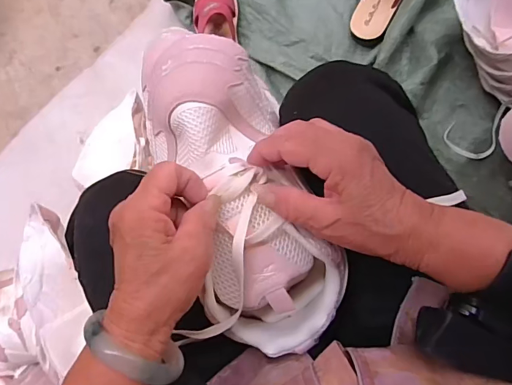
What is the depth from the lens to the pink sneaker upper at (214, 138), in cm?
32.8
